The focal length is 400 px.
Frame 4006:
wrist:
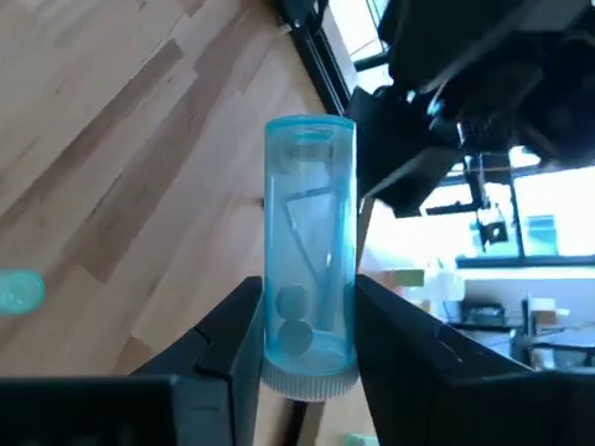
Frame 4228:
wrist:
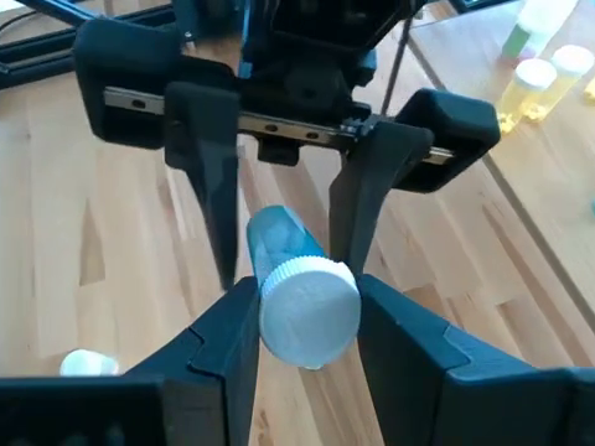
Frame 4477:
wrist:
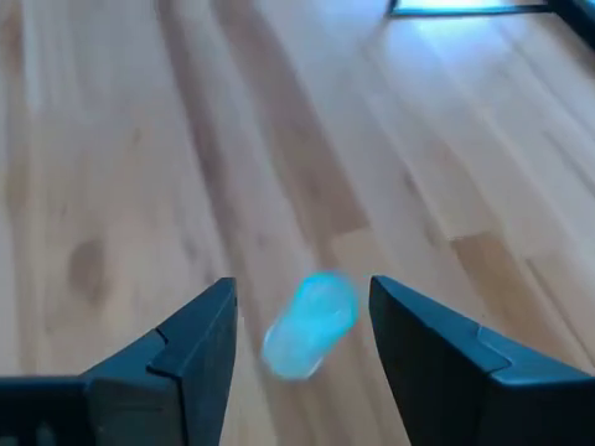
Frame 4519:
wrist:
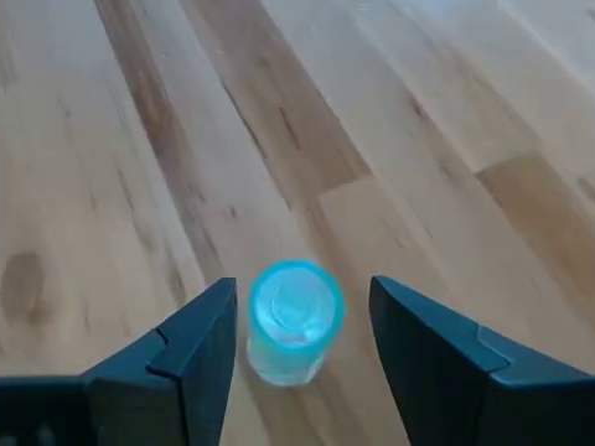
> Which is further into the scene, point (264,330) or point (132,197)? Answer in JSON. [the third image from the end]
{"result": "point (132,197)"}
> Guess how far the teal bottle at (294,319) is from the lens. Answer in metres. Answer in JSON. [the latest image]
{"result_m": 0.093}
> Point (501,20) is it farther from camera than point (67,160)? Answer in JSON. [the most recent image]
{"result": true}
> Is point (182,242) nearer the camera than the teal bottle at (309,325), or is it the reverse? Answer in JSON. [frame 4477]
{"result": "teal bottle at (309,325)"}
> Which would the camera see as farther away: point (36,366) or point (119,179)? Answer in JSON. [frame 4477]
{"result": "point (119,179)"}
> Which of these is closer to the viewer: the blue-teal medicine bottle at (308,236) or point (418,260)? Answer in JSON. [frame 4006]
{"result": "blue-teal medicine bottle at (308,236)"}
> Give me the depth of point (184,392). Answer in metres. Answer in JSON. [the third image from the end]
{"result_m": 0.040}
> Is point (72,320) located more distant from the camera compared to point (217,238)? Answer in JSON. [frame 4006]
{"result": false}
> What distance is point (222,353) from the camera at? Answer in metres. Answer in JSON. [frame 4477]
{"result_m": 0.083}
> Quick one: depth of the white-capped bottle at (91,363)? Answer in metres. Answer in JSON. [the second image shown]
{"result_m": 0.360}
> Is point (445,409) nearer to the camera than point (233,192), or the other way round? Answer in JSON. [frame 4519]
{"result": "point (445,409)"}
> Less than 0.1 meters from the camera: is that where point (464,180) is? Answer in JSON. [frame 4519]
{"result": false}
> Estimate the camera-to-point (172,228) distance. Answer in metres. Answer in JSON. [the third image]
{"result_m": 0.208}
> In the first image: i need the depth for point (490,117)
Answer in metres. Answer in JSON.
{"result_m": 0.167}
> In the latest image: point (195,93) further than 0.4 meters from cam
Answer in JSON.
{"result": false}
